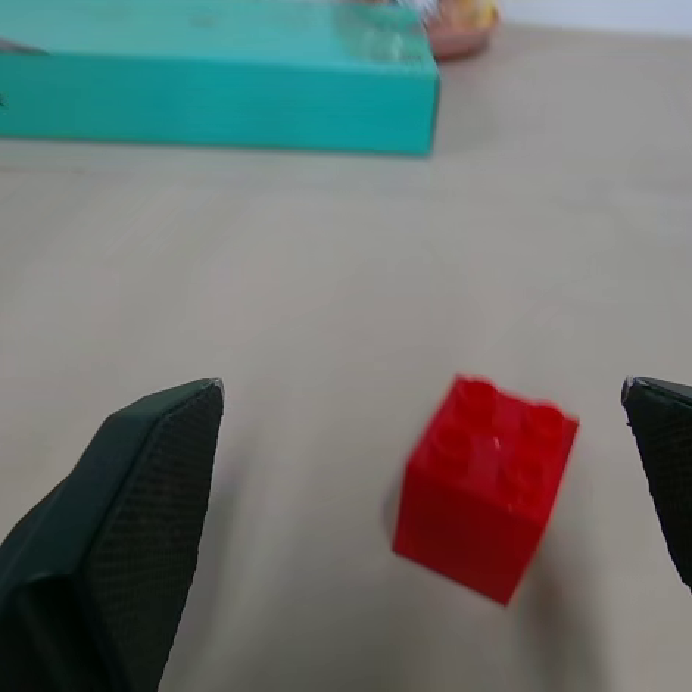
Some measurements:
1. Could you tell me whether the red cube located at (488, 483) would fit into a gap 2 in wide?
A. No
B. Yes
B
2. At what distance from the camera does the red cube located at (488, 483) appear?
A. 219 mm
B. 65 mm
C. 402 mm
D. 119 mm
D
